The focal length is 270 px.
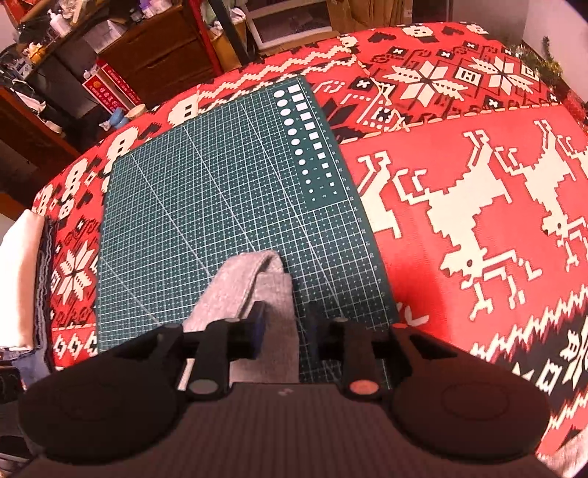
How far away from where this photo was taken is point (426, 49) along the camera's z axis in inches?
10.40

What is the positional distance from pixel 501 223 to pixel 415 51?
0.256m

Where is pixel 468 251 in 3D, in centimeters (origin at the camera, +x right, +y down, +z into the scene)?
(14.2, 0.8, 17.5)

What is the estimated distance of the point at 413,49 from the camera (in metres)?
0.269

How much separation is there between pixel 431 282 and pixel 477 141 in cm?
15.1

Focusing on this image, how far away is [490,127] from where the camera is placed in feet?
0.661

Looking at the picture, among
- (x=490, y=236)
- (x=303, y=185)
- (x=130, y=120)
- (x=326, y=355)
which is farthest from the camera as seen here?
(x=130, y=120)

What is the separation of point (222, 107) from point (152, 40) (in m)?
1.085

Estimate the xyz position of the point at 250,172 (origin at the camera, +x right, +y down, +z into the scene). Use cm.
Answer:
(-3.2, -6.6, 25.8)

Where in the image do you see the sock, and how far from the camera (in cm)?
(272, 294), 16.1 cm

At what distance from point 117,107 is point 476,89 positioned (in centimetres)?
175.8

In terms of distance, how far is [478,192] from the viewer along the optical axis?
18.7 cm

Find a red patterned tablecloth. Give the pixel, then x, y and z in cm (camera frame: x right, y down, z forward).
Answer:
[459, 220], at (14.0, -1.7, 18.5)

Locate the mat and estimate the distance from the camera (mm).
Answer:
(220,202), 255 mm

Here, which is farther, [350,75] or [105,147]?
[105,147]

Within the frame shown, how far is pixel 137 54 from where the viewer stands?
94.4 cm

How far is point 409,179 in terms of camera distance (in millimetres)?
210

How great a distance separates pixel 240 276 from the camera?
0.558 feet

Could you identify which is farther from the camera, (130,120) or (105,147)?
(130,120)

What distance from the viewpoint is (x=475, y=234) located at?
17.7 cm
